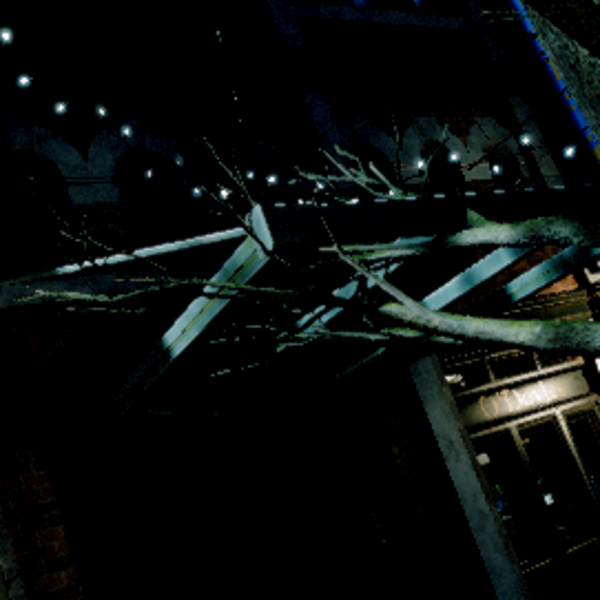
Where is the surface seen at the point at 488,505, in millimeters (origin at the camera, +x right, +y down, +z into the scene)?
(1663, 1866, 6273)

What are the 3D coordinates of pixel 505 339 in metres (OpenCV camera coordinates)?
(0.69, 0.16, 2.50)

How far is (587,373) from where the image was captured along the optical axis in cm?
821

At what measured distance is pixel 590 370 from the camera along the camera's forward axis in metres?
8.18

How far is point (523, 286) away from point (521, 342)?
2.78 meters

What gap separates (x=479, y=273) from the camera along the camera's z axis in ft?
14.4

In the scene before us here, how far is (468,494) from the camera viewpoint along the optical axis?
20.4 ft

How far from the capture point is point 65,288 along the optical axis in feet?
17.2

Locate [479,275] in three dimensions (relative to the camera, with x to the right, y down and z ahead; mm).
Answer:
(1044, -107, 4385)

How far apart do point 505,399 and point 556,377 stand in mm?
895

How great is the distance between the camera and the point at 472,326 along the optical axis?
2523 millimetres

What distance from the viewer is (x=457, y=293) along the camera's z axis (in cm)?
453

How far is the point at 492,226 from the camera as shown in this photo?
3.00 m

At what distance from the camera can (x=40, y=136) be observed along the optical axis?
581 centimetres
